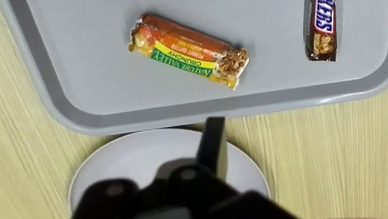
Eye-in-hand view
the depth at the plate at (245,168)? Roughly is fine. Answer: 54 cm.
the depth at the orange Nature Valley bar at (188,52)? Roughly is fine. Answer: 43 cm.
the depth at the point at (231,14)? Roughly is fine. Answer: 44 cm.
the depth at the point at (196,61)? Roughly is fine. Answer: 44 cm.
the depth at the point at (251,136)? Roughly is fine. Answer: 53 cm.
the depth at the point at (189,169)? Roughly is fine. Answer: 12 cm.
